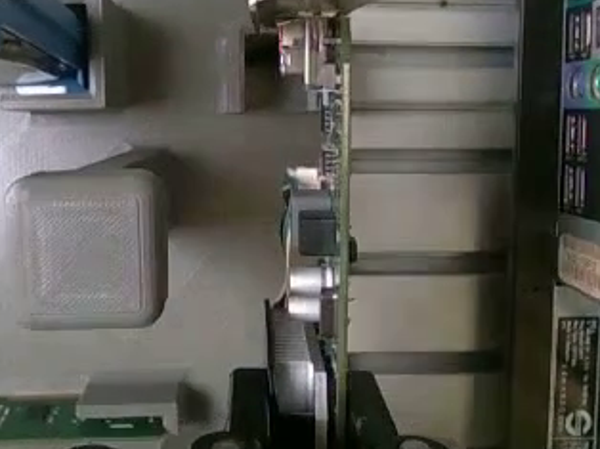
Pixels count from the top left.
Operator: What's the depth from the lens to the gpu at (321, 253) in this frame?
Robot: The gpu at (321, 253) has a depth from the camera of 148 mm.
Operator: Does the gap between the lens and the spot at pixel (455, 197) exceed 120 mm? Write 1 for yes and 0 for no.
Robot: 1
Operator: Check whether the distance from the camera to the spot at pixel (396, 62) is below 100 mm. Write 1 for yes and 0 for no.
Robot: 0
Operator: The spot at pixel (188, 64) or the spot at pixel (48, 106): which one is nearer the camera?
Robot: Looking at the spot at pixel (188, 64) and the spot at pixel (48, 106), the camera sits closer to the spot at pixel (48, 106).
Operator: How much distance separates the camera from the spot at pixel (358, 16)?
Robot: Judging by eye, the spot at pixel (358, 16) is 281 mm from the camera.
